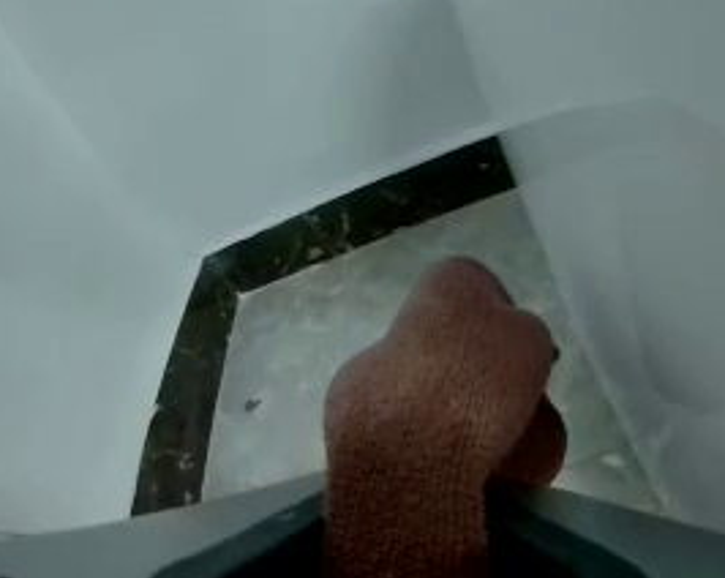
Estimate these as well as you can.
Give an estimate of the distance between pixel (372,492) and the cloth at (426,404). In millimetres, please.
23 millimeters.
Checking: how far is the cloth at (426,404) from my camera right now? In millimetres, please.
92 millimeters.
I want to know how far pixel (53,124) is from the camera. In millimetres, please.
465 millimeters.
Between pixel (372,432) and pixel (53,124), how far is it? In millimetres, please.
609 millimeters.
